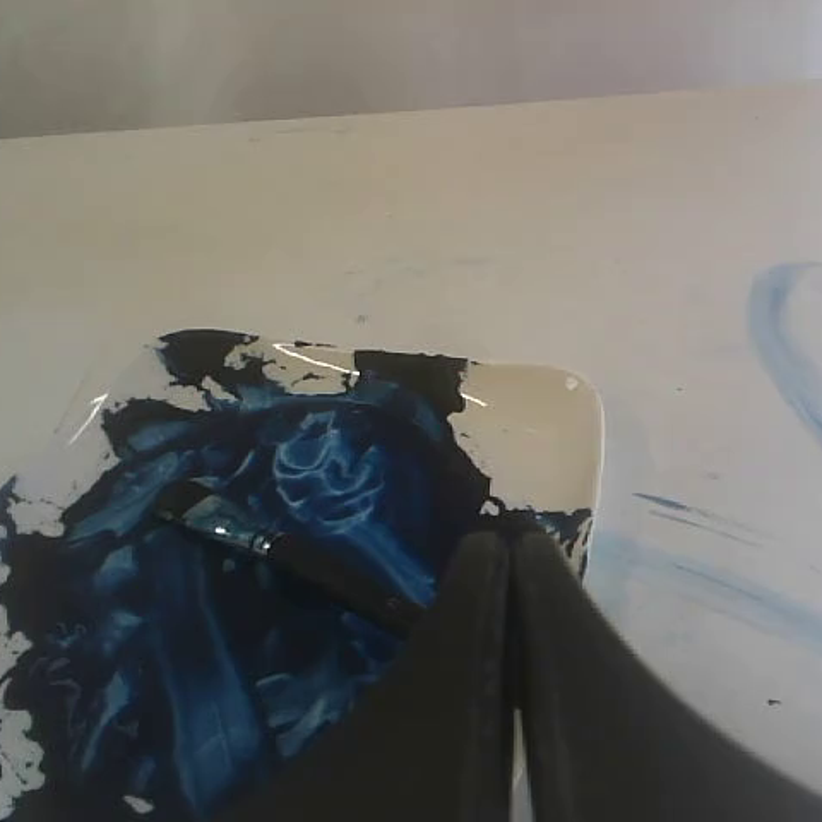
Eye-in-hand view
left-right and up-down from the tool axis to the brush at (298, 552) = left: 2.9 in; down: 3.9 in
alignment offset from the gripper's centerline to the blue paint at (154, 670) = left: 4.6 in; down: 4.8 in
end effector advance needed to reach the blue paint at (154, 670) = 5.4 in
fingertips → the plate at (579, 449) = 8.6 in
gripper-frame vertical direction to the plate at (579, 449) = down
